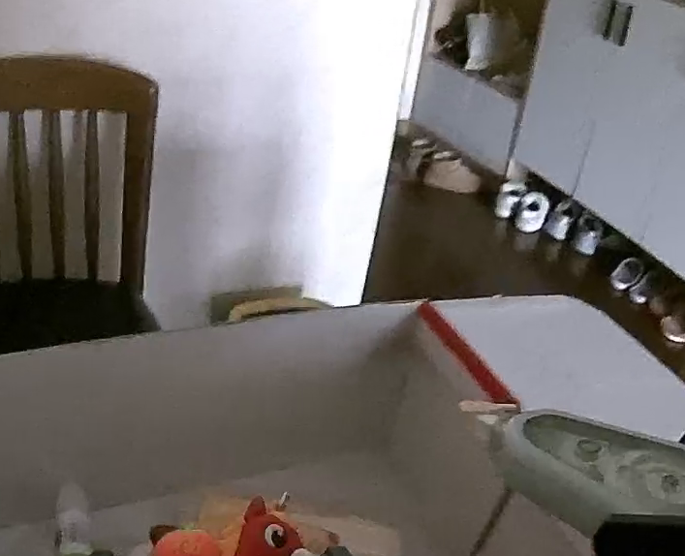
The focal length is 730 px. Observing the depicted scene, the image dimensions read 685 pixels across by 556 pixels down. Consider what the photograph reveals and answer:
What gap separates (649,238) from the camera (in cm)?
225.1

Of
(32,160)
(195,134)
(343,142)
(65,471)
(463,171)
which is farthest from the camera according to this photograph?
(463,171)

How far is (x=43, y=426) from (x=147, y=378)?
0.053m

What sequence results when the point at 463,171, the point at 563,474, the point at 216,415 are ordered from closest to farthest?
the point at 563,474 → the point at 216,415 → the point at 463,171

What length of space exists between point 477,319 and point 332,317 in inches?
10.02

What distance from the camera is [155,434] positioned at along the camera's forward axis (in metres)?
0.338

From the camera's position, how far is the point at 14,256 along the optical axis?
1.058m

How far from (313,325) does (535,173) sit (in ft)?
8.311

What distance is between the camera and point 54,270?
108.2 centimetres

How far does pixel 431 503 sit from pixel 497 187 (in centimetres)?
248.9

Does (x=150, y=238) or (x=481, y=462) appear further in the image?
(x=150, y=238)

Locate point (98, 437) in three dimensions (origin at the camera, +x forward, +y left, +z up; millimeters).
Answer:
(321, 114, -74)

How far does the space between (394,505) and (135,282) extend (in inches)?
32.19

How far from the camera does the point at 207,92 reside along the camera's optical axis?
1.139 meters

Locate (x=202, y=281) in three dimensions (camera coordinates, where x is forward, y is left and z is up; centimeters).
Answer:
(132.9, 25.7, -0.5)

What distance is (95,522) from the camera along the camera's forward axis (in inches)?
13.34

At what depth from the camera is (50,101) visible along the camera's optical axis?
952mm

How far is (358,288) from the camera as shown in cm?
155.4

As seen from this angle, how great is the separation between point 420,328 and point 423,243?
81.64 inches

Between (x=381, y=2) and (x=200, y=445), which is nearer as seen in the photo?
(x=200, y=445)

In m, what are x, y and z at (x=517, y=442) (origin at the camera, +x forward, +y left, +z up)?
(0.205, -0.052, -0.046)

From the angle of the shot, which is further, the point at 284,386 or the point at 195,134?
the point at 195,134

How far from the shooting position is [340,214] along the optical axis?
142.1 cm
